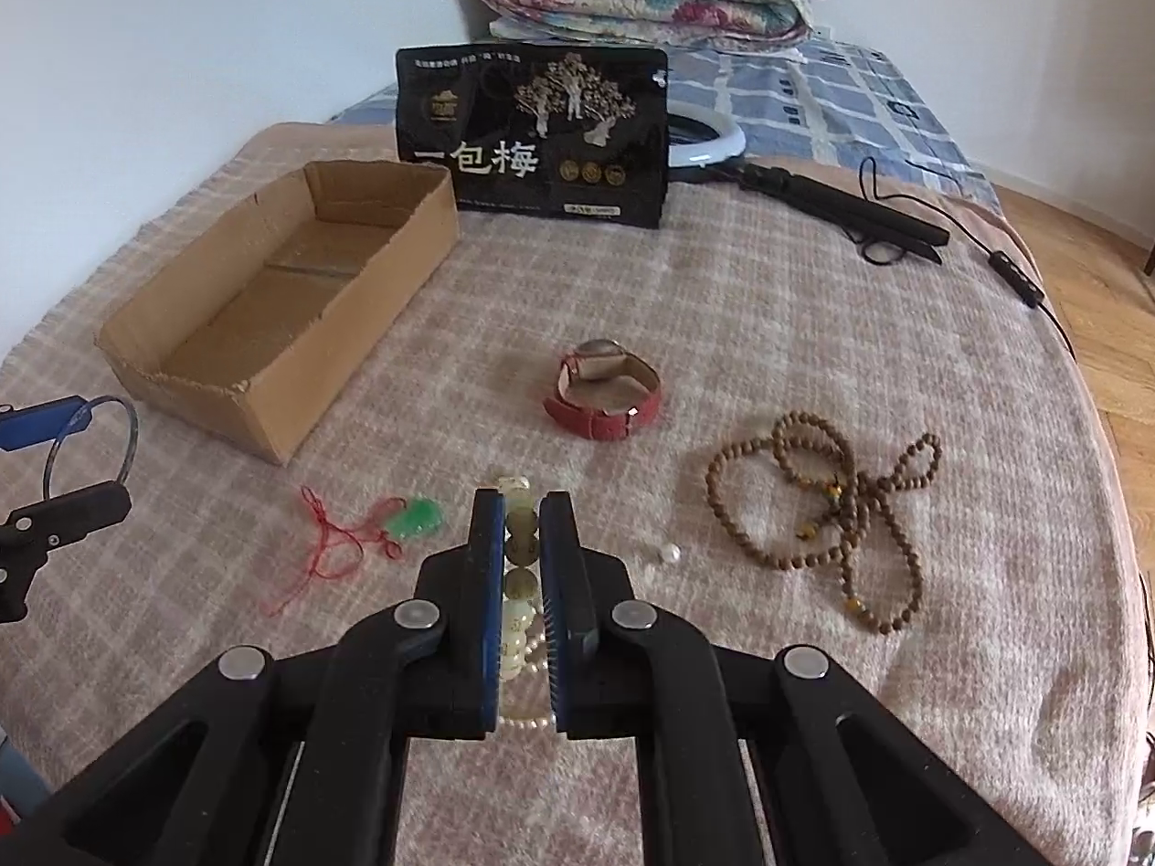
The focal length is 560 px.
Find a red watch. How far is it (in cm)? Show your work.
Position in the image: (595, 359)
Edge pixels: (560, 370), (655, 417)
Size in pixels = sqrt((655 - 560)^2 + (417 - 370)^2) = 106 px
Physical size ≈ 6.2 cm
Depth = focal length * physical size / size in pixels = 560 * 6.2 / 106 = 32.8 cm
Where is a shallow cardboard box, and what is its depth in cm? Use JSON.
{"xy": [255, 326], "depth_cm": 39.6}
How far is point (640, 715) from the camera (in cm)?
6.0
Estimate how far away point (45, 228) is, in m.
0.444
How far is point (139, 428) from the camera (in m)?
0.335
